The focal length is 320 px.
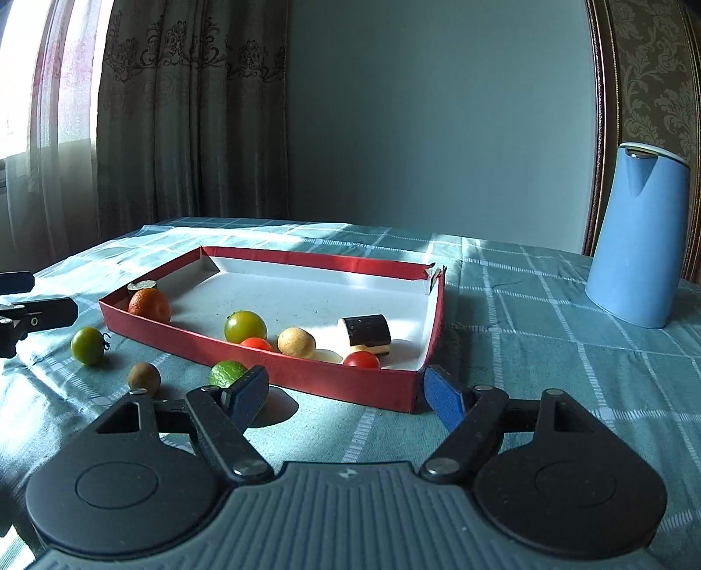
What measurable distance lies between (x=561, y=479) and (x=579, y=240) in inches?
43.46

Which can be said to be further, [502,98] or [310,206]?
[310,206]

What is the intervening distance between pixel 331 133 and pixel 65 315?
1.274 m

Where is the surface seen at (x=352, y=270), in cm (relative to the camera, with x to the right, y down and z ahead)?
(0.7, -2.5, 38.0)

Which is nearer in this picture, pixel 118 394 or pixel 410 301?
pixel 118 394

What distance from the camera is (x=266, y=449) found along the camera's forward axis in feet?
0.572

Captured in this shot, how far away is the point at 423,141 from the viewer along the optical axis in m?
1.056

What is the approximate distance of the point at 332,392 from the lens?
0.692ft

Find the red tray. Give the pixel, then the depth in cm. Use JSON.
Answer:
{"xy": [299, 374], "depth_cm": 21.0}

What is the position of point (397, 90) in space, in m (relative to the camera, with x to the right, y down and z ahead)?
(0.187, -0.738, 1.035)

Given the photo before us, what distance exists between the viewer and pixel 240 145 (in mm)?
1202

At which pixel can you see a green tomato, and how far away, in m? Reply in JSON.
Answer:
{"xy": [87, 345], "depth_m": 0.218}

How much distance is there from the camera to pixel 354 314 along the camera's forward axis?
324 millimetres

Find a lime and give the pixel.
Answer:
(227, 373)

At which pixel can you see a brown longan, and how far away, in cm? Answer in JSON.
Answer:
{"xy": [144, 376], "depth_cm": 19.8}

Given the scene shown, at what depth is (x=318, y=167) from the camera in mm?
1316

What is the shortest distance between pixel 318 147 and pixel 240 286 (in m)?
1.083

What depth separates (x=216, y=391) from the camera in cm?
9.4

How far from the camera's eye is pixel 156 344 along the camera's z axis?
254 mm

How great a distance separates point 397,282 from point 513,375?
0.174 m

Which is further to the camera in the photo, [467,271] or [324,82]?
[324,82]
